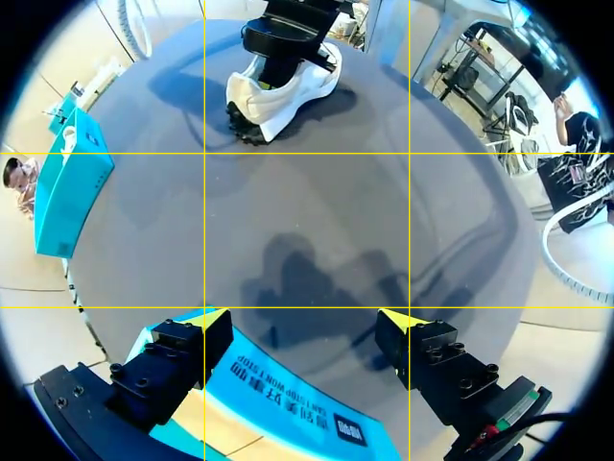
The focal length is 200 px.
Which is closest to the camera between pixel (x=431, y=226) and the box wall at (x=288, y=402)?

The box wall at (x=288, y=402).

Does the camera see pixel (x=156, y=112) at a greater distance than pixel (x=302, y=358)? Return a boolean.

True

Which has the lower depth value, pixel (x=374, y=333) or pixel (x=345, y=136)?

Pixel (x=374, y=333).

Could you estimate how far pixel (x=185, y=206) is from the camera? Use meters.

0.283 m.

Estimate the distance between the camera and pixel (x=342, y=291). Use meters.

0.268 m.

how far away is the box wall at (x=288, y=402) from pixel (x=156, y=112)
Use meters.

0.604 m.

